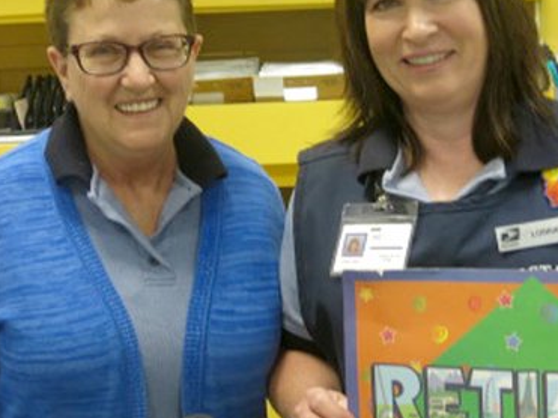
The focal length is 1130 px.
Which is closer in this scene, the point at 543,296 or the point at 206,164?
the point at 543,296

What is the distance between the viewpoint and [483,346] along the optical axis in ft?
3.47

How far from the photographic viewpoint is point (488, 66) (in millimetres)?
1294

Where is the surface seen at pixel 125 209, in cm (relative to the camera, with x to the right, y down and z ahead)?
(-20, 0, 144)

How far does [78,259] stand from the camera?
55.0 inches

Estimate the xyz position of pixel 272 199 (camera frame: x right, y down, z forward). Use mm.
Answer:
(-8, -13, 1514)

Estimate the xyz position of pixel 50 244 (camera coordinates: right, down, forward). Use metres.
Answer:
(-0.28, 0.04, 1.40)

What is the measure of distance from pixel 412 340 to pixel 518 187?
0.86 feet

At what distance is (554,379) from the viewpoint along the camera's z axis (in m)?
1.03

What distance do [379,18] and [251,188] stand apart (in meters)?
0.33

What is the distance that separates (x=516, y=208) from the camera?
1.25m

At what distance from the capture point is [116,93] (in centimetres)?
139

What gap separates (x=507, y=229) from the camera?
4.06 feet

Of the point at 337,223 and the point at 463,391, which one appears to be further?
the point at 337,223

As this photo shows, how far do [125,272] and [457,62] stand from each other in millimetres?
483

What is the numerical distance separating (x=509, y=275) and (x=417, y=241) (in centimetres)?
22

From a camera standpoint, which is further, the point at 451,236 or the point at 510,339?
the point at 451,236

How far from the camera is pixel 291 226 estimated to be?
1351mm

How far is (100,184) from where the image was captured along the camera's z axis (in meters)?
1.44

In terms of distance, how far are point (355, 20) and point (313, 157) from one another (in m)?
0.17

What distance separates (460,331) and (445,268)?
4.4 inches

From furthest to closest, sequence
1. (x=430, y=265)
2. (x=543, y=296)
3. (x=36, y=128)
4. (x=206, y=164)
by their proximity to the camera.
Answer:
(x=36, y=128) > (x=206, y=164) > (x=430, y=265) > (x=543, y=296)

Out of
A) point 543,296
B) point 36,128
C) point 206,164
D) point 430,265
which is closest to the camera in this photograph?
point 543,296
